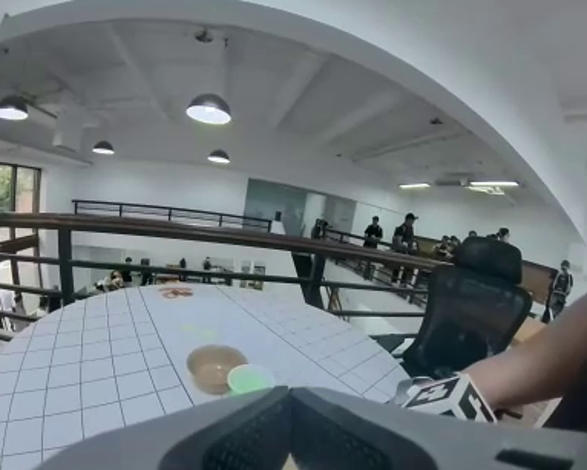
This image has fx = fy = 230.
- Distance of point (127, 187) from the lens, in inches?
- ~215.2 inches
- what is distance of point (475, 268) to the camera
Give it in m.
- ~0.948 meters
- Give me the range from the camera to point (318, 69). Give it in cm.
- ~350.2 centimeters
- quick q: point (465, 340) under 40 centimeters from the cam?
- no
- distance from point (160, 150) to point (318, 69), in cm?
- ~416.6 centimeters
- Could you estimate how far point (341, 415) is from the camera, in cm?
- ~6.8 centimeters
